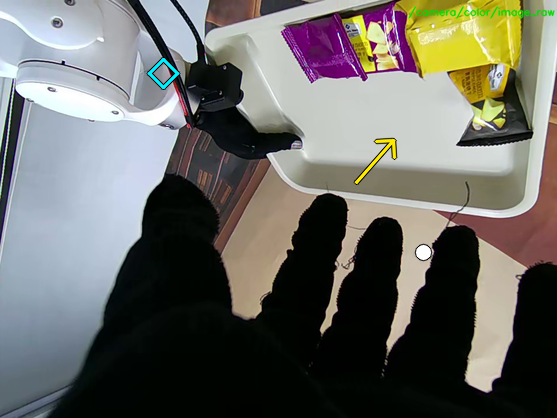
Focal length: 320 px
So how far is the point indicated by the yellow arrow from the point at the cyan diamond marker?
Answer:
The segment joining the point indicated by the yellow arrow and the point at the cyan diamond marker has a length of 25.5 cm.
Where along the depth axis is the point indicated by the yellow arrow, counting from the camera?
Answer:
The z-distance from the camera to the point indicated by the yellow arrow is 36.1 cm.
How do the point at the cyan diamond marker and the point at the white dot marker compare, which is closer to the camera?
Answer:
In the depth comparison of the point at the cyan diamond marker and the point at the white dot marker, the closer one is the point at the cyan diamond marker.
